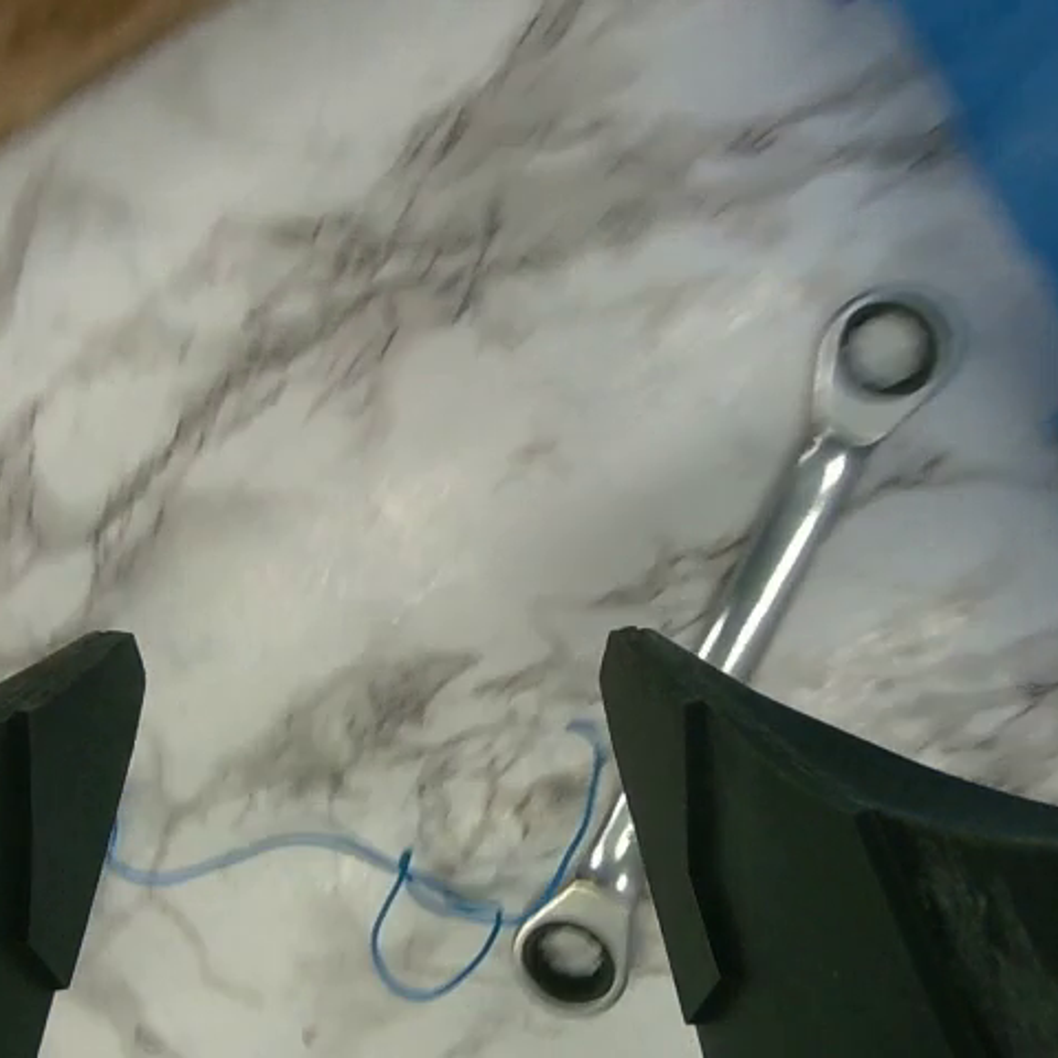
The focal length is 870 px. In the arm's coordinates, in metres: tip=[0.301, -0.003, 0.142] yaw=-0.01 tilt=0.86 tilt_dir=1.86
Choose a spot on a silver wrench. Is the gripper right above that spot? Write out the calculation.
Silver wrench: at (887, 353)
Spot straight below the gripper: (517, 571)
Gap right in the picture ≈ 0.101 m
Gap up in the picture ≈ 0.061 m
Picture right, in the arm's axes = (cos(yaw), sin(yaw)) = (cos(-0.01), sin(-0.01)) = (1.000, -0.010)
Picture up, in the arm's axes = (-sin(yaw), cos(yaw)) = (0.010, 1.000)
Move = gap right × picture right + gap up × picture up = 0.101 × (1.000, -0.010) + 0.061 × (0.010, 1.000) = (0.102, 0.060) m
Target = tip + move = (0.301, -0.003) + (0.102, 0.060) = (0.403, 0.057) m
Distance to move = √(0.102² + 0.060²) = 0.118 m
Lined up (within 0.02 m)? 0.118 ≥ 0.02, so no
